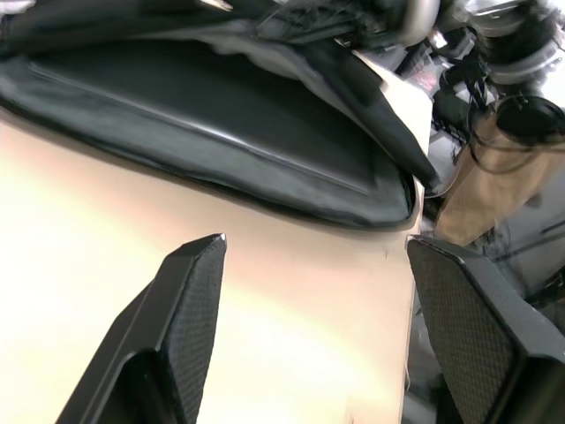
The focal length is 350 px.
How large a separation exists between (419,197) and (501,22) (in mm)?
159

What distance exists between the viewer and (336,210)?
0.280 m

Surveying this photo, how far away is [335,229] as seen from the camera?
292 mm

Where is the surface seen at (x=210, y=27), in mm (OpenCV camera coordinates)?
(-52, -130, 251)

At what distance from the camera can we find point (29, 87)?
0.237 meters

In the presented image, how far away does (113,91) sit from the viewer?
0.859ft

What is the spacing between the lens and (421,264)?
9.2 centimetres

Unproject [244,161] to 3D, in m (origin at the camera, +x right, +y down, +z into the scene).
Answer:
(-0.030, -0.037, 0.275)

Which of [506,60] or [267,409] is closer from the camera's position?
[267,409]

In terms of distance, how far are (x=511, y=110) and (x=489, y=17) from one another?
3.47 inches

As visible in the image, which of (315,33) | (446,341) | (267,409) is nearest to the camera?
(446,341)

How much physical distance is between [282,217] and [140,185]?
106 millimetres

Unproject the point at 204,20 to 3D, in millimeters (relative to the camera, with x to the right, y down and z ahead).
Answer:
(-55, -134, 248)

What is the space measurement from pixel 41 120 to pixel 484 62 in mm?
365

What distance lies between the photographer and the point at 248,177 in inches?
10.60

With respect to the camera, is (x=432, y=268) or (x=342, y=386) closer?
(x=432, y=268)

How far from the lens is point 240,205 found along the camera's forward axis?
26.4cm

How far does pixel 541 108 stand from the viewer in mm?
305

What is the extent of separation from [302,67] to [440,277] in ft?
0.724

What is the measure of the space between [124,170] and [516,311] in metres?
0.240

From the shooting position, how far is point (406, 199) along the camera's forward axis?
0.326m

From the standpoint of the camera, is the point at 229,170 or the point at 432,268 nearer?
the point at 432,268

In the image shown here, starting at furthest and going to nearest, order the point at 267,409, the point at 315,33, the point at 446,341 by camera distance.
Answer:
1. the point at 315,33
2. the point at 267,409
3. the point at 446,341
